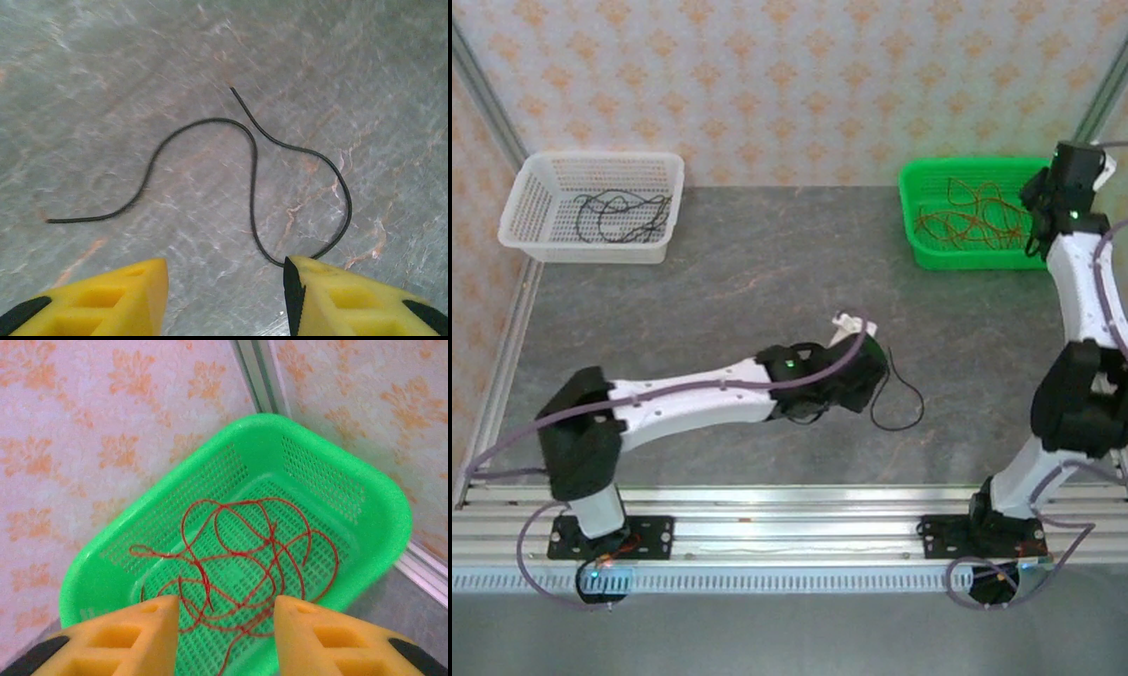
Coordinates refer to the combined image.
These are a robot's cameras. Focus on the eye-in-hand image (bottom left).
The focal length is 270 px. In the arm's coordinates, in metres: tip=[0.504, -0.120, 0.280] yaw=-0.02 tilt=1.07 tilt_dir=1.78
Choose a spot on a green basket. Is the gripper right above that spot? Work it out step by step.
Green basket: pixel (378, 495)
Where the gripper would land: (319, 655)
Offset right in the picture ~ 0.088 m
Offset up in the picture ~ 0.129 m
Picture right, in the arm's axes = (cos(yaw), sin(yaw)) = (cos(-0.02), sin(-0.02)) = (1.000, -0.020)
Picture up, in the arm's axes = (-sin(yaw), cos(yaw)) = (0.020, 1.000)
Move = offset right * picture right + offset up * picture up = 0.088 * (1.000, -0.020) + 0.129 * (0.020, 1.000) = (0.091, 0.127) m
New position = tip + move = (0.504, -0.120) + (0.091, 0.127) = (0.595, 0.007) m
Distance to move = sqrt(0.091**2 + 0.127**2) = 0.156 m
Lined up (within 0.02 m)? 0.156 >= 0.02, so no
